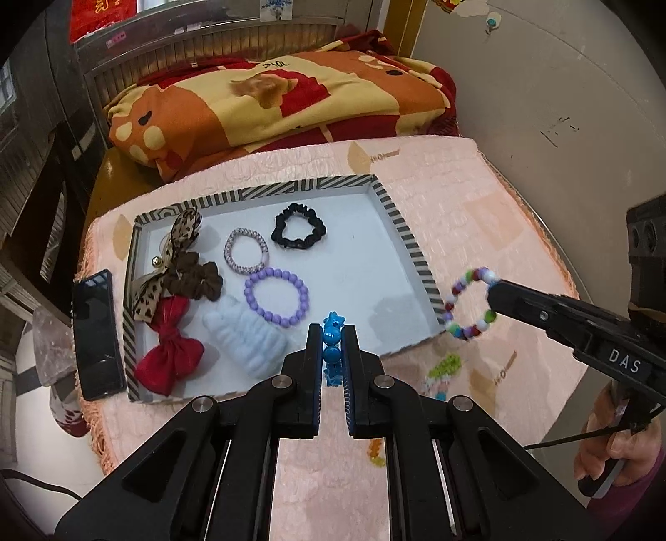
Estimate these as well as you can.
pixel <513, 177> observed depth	18.0 inches
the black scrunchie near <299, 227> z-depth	12.3 inches
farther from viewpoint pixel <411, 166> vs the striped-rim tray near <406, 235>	pixel <411, 166>
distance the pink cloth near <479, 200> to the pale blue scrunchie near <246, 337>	17.4 inches
